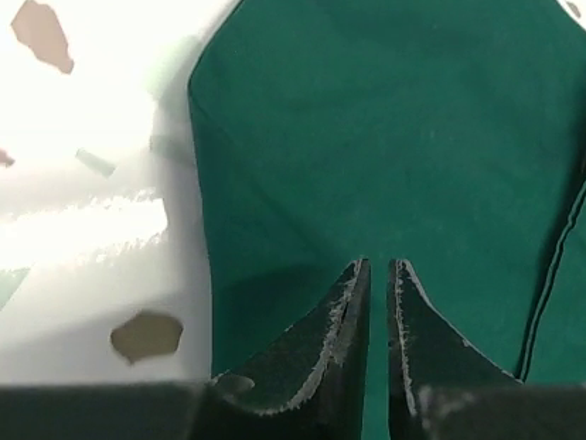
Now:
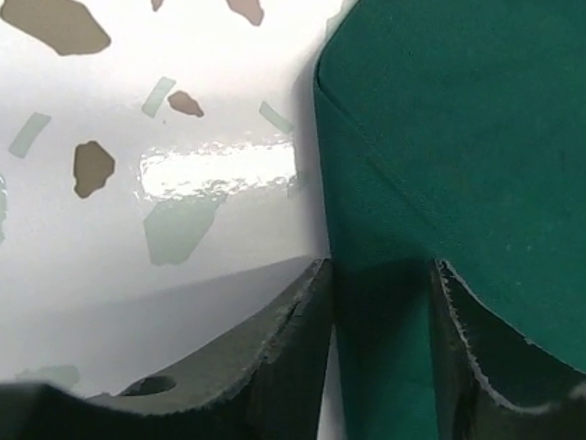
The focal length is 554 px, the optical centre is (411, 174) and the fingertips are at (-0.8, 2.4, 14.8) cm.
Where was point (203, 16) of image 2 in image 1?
[6, 66]
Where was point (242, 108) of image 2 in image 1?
[57, 154]
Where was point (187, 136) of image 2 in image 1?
out of view
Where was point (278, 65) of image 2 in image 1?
[95, 110]
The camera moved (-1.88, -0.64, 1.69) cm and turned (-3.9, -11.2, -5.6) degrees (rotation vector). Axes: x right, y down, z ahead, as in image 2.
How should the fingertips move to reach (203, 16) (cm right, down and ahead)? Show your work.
Same point in image 1: (6, 66)
Lens distortion: small
Without the rotation = (6, 66) rotated by (3.9, 11.2, 5.6) degrees = (160, 10)
Parallax in x = 160 - 203 = -43 px
Pixels from centre = 160 - 411 = -251 px
Depth = (focal length * move right - pixels from centre * move ahead) / parallax = (554 * (-1.88) - (-251) * 1.69) / (-43) = (-1041.52 - (-424.19)) / (-43) = -617.33 / (-43) = 14.4 cm
Right of the camera = (x - centre x) * depth / focal length = (203 - 411) * 14.4 / 554 = -5.4 cm
Down from the camera = (y - centre y) * depth / focal length = (16 - 174) * 14.4 / 554 = -4.1 cm
Offset = (right, down, depth) - fingertips = (-5.4, -4.1, 14.4) - (-0.8, 2.4, 14.8) = (-4.6, -6.5, -0.4) cm
Would the fingertips close on that exact spot? no
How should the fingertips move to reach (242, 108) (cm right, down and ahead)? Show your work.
Same point in image 1: (57, 154)
Lens distortion: small
Without the rotation = (57, 154) rotated by (3.9, 11.2, 5.6) degrees = (197, 93)
Parallax in x = 197 - 242 = -45 px
Pixels from centre = 197 - 411 = -214 px
Depth = (focal length * move right - pixels from centre * move ahead) / parallax = (554 * (-1.88) - (-214) * 1.69) / (-45) = (-1041.52 - (-361.66)) / (-45) = -679.86 / (-45) = 15.1 cm
Right of the camera = (x - centre x) * depth / focal length = (242 - 411) * 15.1 / 554 = -4.6 cm
Down from the camera = (y - centre y) * depth / focal length = (108 - 174) * 15.1 / 554 = -1.8 cm
Offset = (right, down, depth) - fingertips = (-4.6, -1.8, 15.1) - (-0.8, 2.4, 14.8) = (-3.8, -4.2, 0.3) cm
Would the fingertips close on that exact spot? no
